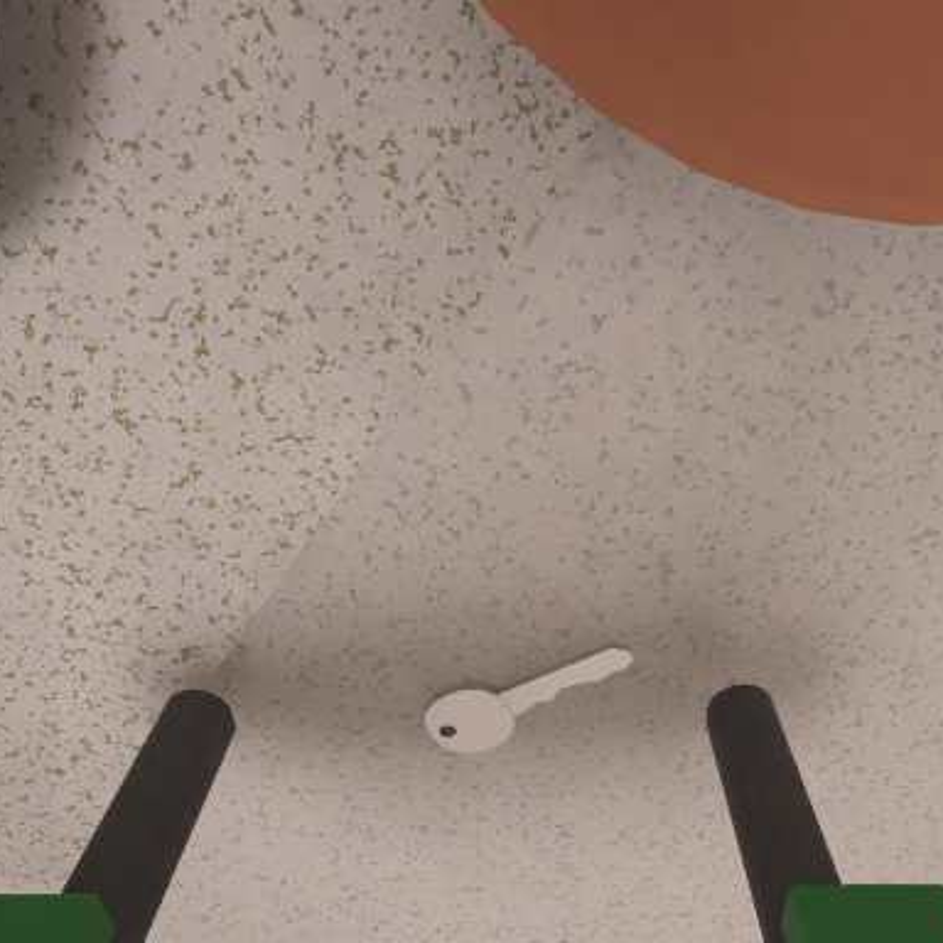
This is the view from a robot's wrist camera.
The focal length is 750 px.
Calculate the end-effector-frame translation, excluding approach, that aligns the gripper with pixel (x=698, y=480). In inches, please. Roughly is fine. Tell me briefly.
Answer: 2 inches right and 2 inches up in the tool frame.
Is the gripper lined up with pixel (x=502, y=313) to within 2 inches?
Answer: no
